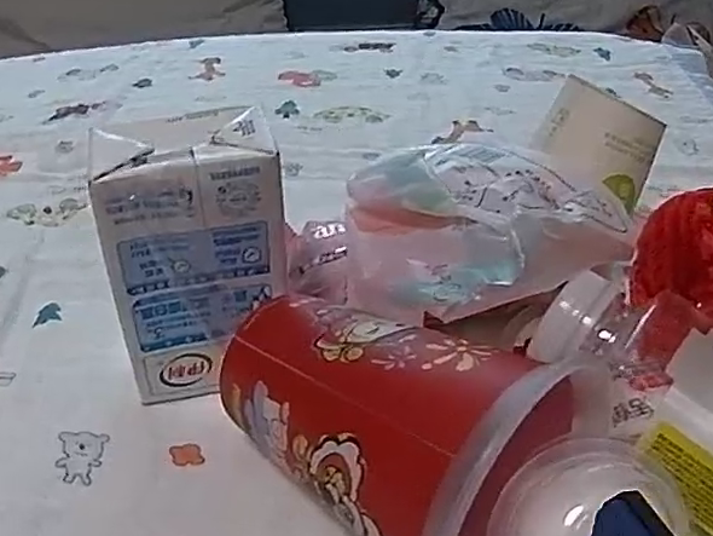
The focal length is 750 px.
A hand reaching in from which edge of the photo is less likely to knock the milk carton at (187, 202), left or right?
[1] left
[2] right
2
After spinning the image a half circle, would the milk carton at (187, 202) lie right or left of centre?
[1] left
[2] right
2
